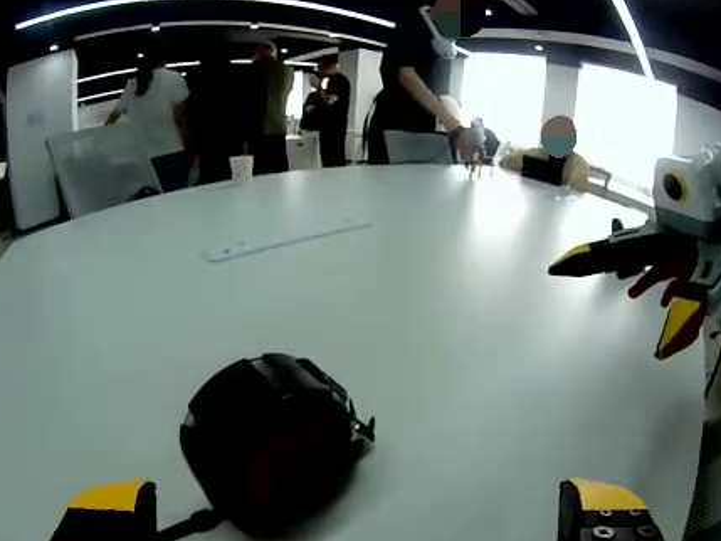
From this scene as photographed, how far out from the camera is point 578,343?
1.076 feet

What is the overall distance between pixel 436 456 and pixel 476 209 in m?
0.75

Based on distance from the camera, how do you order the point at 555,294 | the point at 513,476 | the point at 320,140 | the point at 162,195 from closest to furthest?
the point at 513,476 → the point at 555,294 → the point at 162,195 → the point at 320,140

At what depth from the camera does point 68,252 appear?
52.9 cm

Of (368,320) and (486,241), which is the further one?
(486,241)

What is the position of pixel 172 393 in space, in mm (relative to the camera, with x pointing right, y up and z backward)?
(-153, -94, -242)

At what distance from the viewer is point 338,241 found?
0.56 meters

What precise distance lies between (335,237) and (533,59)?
6234mm

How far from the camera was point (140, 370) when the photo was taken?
0.863 feet

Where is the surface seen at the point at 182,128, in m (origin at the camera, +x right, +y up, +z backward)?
(-1.037, 0.871, -1.784)

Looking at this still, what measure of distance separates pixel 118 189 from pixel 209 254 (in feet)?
2.50

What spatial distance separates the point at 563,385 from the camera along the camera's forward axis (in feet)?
0.87

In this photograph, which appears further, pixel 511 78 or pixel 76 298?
pixel 511 78

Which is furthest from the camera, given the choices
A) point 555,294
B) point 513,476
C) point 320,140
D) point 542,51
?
point 542,51

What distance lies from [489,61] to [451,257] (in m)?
6.51

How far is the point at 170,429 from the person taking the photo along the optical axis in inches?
8.27

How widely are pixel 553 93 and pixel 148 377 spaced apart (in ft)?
20.75

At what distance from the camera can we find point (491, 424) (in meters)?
0.23

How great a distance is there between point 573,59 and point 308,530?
6.45 m

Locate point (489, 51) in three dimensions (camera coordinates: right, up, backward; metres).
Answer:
(2.260, 4.078, -5.227)

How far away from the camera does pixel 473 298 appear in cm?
40.8

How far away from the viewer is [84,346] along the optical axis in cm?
28.6

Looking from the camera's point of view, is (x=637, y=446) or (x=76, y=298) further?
(x=76, y=298)
